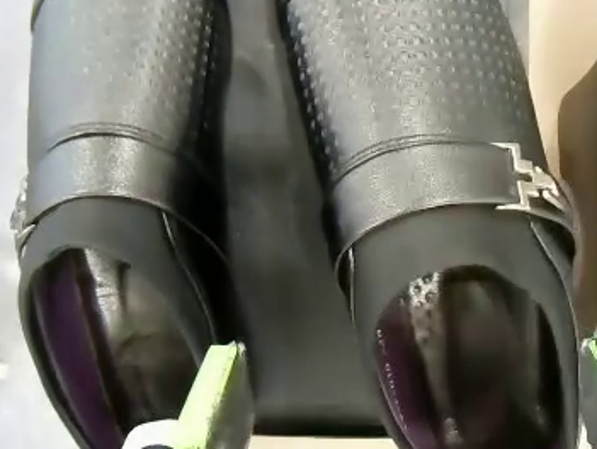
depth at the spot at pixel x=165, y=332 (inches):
10
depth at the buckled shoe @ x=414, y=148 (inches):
7
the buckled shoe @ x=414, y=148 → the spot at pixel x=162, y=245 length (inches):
3
